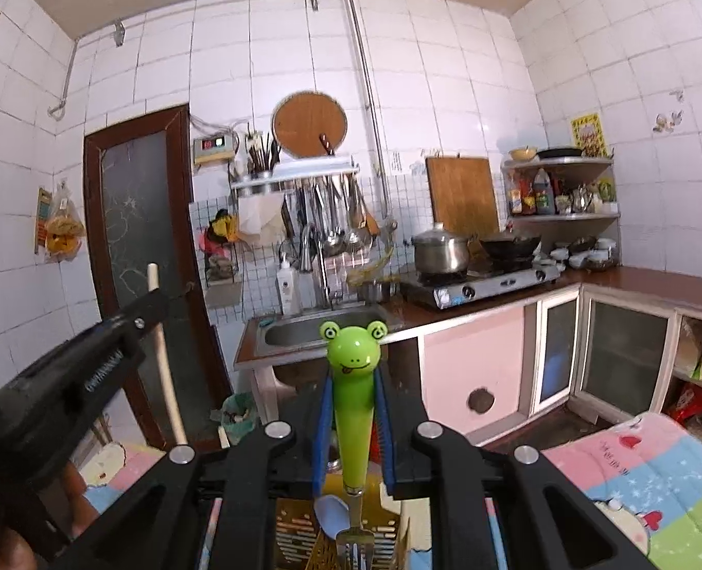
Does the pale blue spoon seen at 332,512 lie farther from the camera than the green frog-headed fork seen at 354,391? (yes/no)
Yes

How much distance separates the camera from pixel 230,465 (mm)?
About 61 mm

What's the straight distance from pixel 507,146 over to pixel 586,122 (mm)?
About 610 mm

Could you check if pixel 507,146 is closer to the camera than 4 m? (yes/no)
Yes

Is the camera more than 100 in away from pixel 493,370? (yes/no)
No

